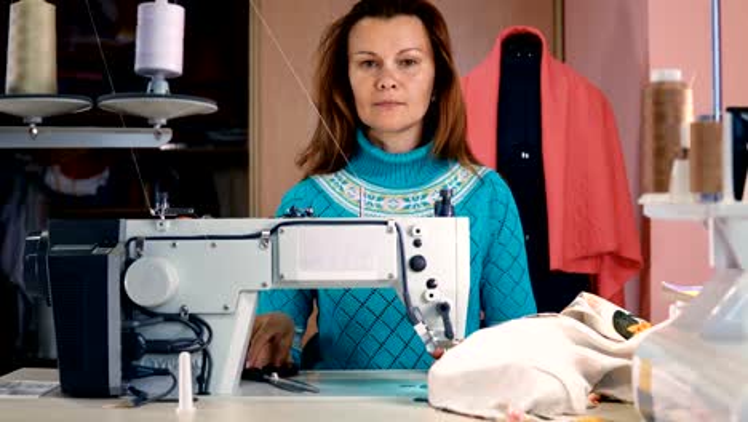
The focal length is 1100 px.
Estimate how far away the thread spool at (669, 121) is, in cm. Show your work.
Edges: (668, 67), (665, 192)
Actual size: about 14.8 cm
Size in the image = sqrt((668 - 665)^2 + (192 - 67)^2) = 125 px
Depth = focal length * actual size / size in the image = 1100 * 14.8 / 125 = 130.2 cm
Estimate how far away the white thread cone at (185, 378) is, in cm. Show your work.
Edges: (185, 351), (185, 413)
Actual size: about 8.5 cm
Size in the image = 413 - 351 = 62 px
Depth = focal length * actual size / size in the image = 1100 * 8.5 / 62 = 150.8 cm
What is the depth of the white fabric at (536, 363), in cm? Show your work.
Edges: (428, 391), (642, 337)
Actual size: about 28.7 cm
Size in the image = sqrt((642 - 428)^2 + (391 - 337)^2) = 221 px
Depth = focal length * actual size / size in the image = 1100 * 28.7 / 221 = 142.9 cm
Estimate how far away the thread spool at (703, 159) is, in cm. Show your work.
Edges: (705, 119), (705, 198)
Actual size: about 9.0 cm
Size in the image = 198 - 119 = 79 px
Depth = focal length * actual size / size in the image = 1100 * 9.0 / 79 = 125.3 cm
